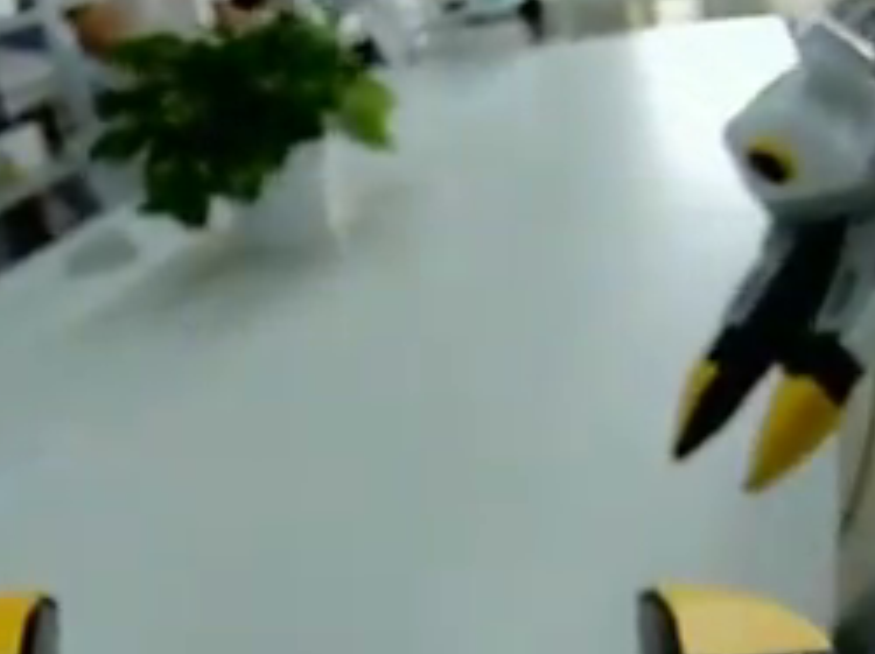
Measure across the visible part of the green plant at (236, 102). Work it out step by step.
True size ≈ 31.7 cm
Opposite edges: (101, 160), (353, 53)
Size in pixels = √((353 - 101)² + (160 - 53)²) = 274 px
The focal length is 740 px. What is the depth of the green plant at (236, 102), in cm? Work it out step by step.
Depth = focal length × true size / size in pixels = 740 × 31.7 / 274 = 85.6 cm
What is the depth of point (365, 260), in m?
0.829
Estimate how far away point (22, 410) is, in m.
0.695
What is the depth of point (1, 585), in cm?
44.7
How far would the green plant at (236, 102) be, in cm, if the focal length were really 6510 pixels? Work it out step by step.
Depth = focal length × true size / size in pixels = 6510 × 31.7 / 274 = 753.2 cm
